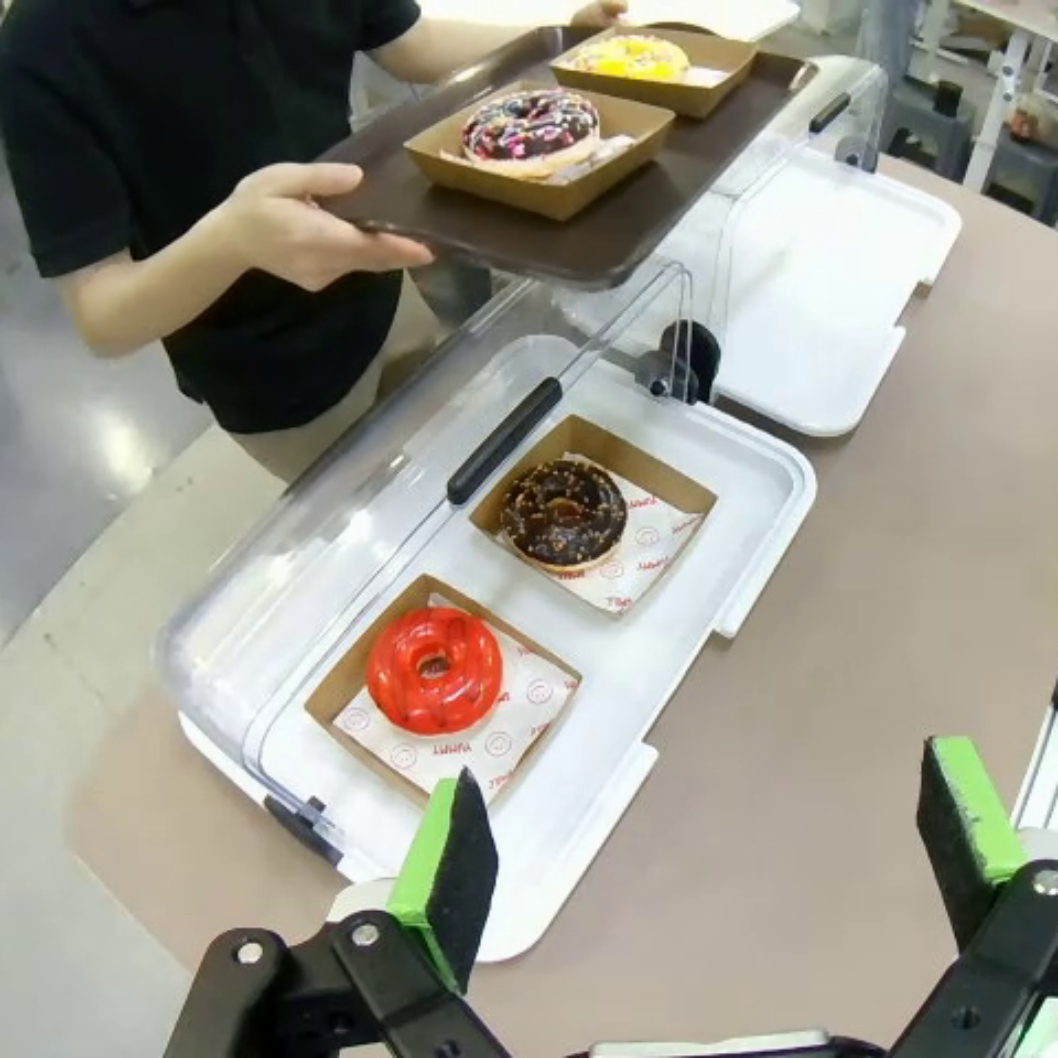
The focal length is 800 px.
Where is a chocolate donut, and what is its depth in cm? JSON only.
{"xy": [560, 512], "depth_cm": 59.5}
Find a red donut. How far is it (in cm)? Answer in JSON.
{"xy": [435, 662], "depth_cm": 51.9}
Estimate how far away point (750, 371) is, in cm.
71.2
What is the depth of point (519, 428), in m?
0.417
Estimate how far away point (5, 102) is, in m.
0.373
